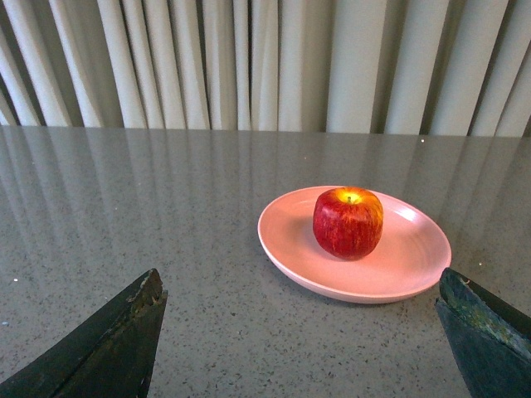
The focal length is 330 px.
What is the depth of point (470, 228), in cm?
40.4
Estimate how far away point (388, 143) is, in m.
0.68
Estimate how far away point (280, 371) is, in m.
0.23
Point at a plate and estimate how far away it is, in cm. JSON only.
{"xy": [415, 265], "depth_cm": 32.8}
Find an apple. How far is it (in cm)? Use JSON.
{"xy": [348, 222], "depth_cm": 30.2}
